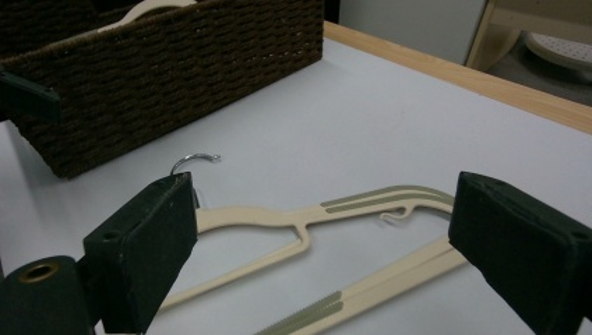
1. What's the camera's distance to the spot at pixel (444,106)? Round it. Spell it out.
thirty-six centimetres
2. Length of the straight line joining the spot at pixel (568,309) and the spot at pixel (444,106)? Round it. Spell it out.
thirty-four centimetres
3. Estimate the camera's range to the spot at pixel (528,62). Round it. Spell it out.
one hundred fifty-six centimetres
4. Who's farther from the camera here, the spot at pixel (402,187) or the spot at pixel (499,14)?
the spot at pixel (499,14)
5. Identify whichever of the spot at pixel (124,161) and the spot at pixel (225,201) lies farther from the camera.
the spot at pixel (124,161)
6. Estimate how far from the lens the spot at pixel (568,309) is. Round it. Spell it out.
six centimetres
7. How far does the spot at pixel (528,62) sit from the spot at pixel (225,201)? Round it. Spell it out.
one hundred eighty-nine centimetres
